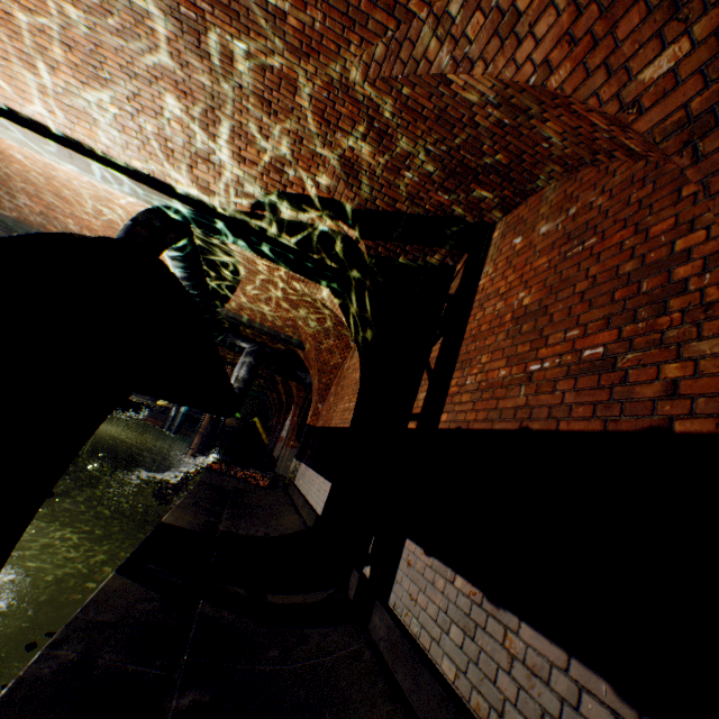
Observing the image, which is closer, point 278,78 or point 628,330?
point 628,330

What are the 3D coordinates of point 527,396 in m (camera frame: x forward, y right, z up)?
(2.53, 1.18, -0.26)

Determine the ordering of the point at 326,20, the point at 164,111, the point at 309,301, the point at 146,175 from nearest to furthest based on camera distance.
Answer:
the point at 326,20
the point at 164,111
the point at 146,175
the point at 309,301

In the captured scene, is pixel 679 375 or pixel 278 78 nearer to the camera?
pixel 679 375

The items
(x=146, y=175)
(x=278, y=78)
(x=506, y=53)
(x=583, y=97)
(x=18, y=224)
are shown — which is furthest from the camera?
(x=18, y=224)

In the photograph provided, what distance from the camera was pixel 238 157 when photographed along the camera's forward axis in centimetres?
446

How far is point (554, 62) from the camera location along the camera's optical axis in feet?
6.73

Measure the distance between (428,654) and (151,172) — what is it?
6.29m

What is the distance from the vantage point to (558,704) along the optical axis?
5.13 ft

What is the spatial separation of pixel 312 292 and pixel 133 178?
343 centimetres

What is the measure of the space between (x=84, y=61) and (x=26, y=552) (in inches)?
672

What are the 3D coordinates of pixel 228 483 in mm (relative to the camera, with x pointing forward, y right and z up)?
(9523, -3467, -3289)

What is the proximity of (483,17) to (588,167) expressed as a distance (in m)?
1.41

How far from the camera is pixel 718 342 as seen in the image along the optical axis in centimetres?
155

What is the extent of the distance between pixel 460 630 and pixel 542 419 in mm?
1422

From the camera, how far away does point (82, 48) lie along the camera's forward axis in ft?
12.5

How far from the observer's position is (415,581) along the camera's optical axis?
289cm

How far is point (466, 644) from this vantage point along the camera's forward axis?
2.16 metres

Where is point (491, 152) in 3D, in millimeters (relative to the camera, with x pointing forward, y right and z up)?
(3301, 1212, 1903)

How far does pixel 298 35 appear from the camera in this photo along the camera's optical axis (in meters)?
2.97

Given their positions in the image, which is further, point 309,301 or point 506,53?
point 309,301

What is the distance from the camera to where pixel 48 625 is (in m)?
9.87

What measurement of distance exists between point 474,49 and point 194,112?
10.6 ft
